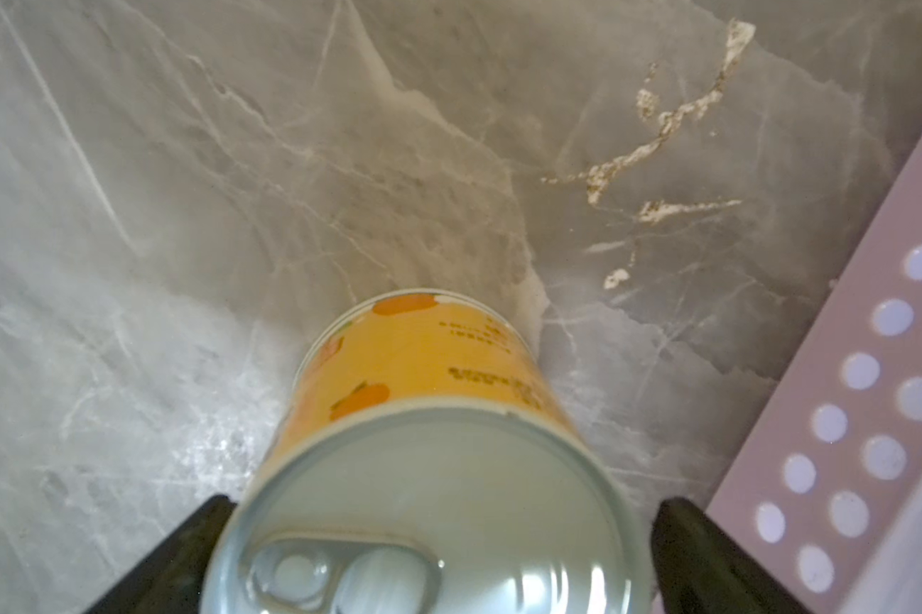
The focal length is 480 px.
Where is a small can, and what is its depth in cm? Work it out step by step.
Position in the image: (431, 556)
Edges: (248, 491), (619, 491)
Apparent span = 619 - 248 = 371 px
Actual span ~ 6.0 cm
Distance from the camera = focal length * actual span / apparent span = 480 * 6.0 / 371 = 7.8 cm
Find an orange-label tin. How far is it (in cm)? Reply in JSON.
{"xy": [398, 369], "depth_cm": 8.5}
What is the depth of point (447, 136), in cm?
12.6
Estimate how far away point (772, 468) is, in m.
0.133
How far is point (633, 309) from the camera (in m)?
0.139
